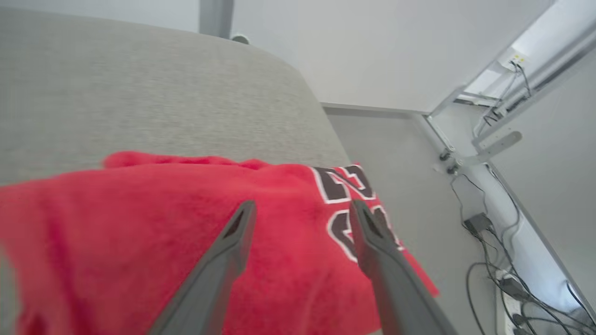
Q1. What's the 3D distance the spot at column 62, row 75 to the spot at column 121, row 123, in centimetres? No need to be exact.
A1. 8 centimetres

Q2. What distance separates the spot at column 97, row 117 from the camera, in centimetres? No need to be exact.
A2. 18 centimetres

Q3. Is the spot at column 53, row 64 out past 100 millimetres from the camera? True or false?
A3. true

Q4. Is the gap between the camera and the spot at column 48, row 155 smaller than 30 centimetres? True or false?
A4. true

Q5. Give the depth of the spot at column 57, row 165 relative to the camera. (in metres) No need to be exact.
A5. 0.15 metres

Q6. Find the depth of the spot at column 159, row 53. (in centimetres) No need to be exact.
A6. 26 centimetres

